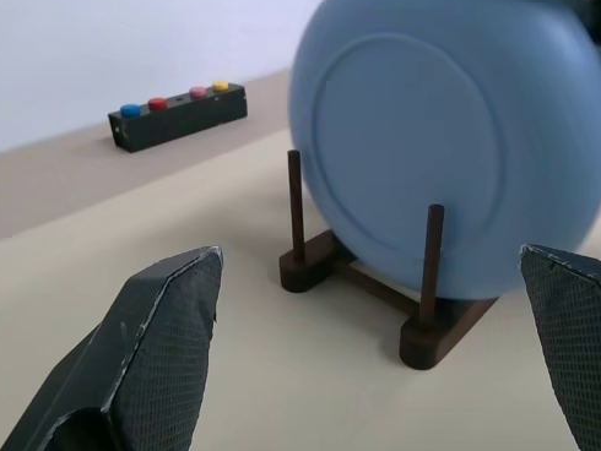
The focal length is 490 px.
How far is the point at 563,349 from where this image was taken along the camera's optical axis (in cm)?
8.2

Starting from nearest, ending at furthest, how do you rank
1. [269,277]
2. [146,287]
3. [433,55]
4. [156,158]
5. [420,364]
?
1. [146,287]
2. [433,55]
3. [420,364]
4. [269,277]
5. [156,158]

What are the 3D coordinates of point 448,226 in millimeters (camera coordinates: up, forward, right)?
(0, 235, 72)

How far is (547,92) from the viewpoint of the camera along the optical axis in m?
0.19

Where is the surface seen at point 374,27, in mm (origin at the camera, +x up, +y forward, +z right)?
(91, 221, 34)

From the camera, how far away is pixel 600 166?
7.98 inches

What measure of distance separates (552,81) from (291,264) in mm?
195

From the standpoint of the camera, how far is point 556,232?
213mm

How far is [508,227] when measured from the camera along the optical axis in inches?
8.55

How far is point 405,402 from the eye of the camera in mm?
248

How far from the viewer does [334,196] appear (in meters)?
0.29

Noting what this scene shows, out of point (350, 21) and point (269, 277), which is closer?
point (350, 21)

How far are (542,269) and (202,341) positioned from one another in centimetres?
6.6

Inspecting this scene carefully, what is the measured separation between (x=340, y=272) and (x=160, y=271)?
260mm

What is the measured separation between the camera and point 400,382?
10.23 inches

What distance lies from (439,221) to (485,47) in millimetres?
81

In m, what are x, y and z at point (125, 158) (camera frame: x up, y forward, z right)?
(0.075, 0.554, -0.196)

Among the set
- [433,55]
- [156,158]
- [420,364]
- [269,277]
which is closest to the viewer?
[433,55]

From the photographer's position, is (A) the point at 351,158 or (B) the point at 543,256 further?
(A) the point at 351,158

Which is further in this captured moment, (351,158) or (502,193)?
(351,158)

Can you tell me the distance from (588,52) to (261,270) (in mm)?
242

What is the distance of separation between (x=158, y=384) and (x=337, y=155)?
0.22 metres

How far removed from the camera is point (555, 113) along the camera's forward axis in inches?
7.57
